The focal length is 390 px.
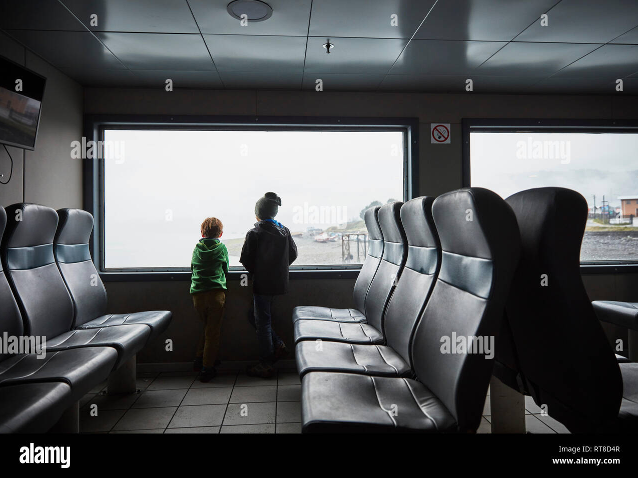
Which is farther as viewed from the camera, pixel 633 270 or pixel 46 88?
pixel 633 270

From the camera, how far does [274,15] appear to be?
97.4 inches

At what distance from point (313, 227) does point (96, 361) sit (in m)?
2.23

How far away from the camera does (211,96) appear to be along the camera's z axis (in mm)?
3627

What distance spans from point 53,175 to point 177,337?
1.69 meters

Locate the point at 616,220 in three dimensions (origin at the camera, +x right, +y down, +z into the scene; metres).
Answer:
(3.05, -0.19, 3.99)

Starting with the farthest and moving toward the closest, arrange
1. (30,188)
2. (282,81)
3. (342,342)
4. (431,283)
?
(282,81) > (30,188) > (342,342) > (431,283)

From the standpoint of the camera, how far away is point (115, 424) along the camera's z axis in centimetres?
242

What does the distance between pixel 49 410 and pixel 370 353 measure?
149 cm

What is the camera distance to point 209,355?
3.17 meters

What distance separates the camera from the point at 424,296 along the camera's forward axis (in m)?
1.83

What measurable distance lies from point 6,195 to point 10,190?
56 millimetres

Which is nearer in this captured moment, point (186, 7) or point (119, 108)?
point (186, 7)

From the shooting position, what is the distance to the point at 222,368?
3.47m

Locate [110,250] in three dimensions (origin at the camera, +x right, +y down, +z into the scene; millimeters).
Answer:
(-1959, 107, 3674)

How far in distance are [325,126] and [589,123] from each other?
2.63 meters

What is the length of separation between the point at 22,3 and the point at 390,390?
9.66ft

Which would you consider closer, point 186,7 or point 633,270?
point 186,7

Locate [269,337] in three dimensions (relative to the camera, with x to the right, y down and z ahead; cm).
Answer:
(-41, 82, 322)

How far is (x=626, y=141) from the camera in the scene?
4025 millimetres

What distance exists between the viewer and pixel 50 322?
247 centimetres

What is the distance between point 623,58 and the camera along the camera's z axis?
3.11 m

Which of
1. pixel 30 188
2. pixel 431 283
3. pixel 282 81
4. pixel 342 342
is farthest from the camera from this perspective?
pixel 282 81
